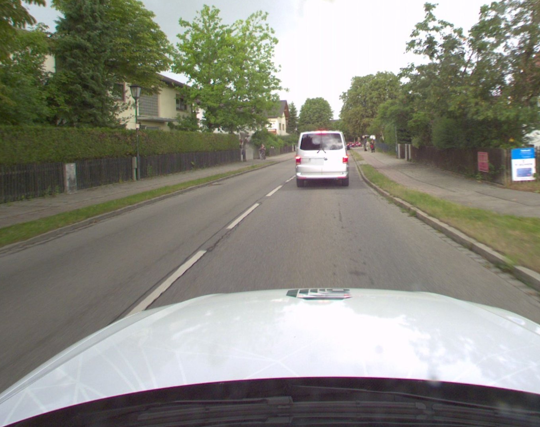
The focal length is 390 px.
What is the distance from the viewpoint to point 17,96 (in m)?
12.7

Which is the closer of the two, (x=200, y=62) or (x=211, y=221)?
(x=211, y=221)

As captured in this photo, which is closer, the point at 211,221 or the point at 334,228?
the point at 334,228

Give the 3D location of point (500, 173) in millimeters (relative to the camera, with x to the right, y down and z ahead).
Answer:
(6381, -1037, 10075)

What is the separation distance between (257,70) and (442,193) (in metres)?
25.2

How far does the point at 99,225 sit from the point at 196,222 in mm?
2285

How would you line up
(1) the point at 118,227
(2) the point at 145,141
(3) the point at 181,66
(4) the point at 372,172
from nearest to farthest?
(1) the point at 118,227, (4) the point at 372,172, (2) the point at 145,141, (3) the point at 181,66

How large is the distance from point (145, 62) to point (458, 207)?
15922 millimetres

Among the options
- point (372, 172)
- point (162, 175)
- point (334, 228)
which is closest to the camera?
point (334, 228)

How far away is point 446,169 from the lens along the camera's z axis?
51.3 feet

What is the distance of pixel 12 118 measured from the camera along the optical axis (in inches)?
499

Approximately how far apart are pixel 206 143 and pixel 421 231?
2074 cm

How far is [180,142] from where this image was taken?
2162 cm

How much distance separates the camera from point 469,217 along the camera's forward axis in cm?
652

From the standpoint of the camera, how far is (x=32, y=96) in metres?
13.9

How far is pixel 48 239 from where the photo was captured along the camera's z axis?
7942mm

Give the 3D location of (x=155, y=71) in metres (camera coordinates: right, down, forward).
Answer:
(-5.52, -6.79, 18.60)

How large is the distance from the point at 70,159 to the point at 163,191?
3.53 metres

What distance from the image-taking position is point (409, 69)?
43.3 ft

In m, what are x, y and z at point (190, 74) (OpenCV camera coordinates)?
(-6.50, -11.16, 31.11)

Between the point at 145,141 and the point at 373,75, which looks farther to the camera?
the point at 373,75

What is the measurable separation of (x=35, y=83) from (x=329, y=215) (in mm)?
13917

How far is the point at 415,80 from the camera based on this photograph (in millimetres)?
12347
